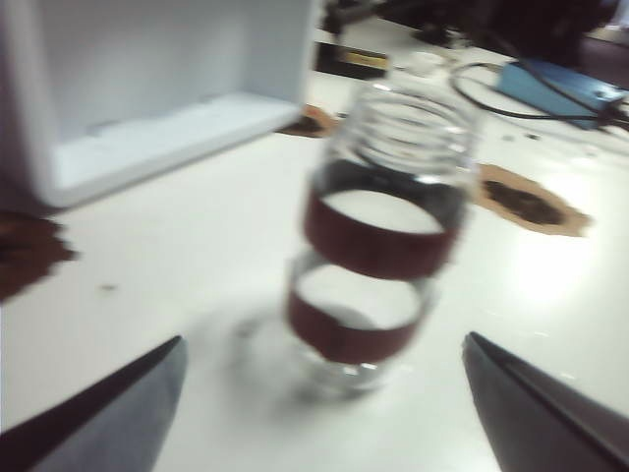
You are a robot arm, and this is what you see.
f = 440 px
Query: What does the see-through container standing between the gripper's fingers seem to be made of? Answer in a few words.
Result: Clear plastic or glass
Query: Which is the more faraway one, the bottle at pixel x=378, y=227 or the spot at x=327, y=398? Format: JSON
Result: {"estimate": "spot at x=327, y=398"}
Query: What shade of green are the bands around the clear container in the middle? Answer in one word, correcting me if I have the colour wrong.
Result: Maroon
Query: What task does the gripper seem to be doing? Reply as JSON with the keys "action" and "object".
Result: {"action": "reaching to grasp", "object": "clear container with dark red bands"}
